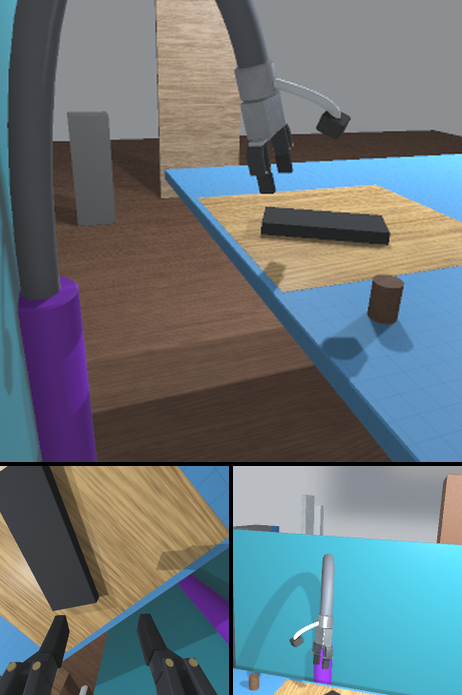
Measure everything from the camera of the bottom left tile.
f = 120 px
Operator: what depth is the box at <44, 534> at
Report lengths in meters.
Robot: approx. 0.182 m
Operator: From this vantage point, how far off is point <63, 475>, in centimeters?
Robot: approx. 17.1 cm
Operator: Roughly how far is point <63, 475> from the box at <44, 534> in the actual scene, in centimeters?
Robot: approx. 8.6 cm
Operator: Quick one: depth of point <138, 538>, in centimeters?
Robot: approx. 19.1 cm
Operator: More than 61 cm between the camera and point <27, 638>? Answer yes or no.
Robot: no
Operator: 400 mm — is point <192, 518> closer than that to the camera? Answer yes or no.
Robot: yes
